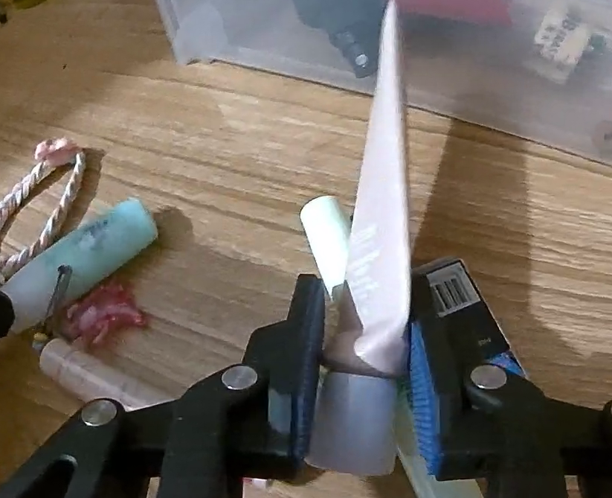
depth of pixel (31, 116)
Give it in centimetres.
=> Roughly 22.2 cm
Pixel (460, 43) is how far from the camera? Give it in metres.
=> Roughly 0.146 m
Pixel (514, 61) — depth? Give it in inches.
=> Roughly 5.6 in
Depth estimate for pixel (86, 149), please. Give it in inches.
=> Roughly 7.9 in
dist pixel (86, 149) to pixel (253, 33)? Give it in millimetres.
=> Roughly 97 mm
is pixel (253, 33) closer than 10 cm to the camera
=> No
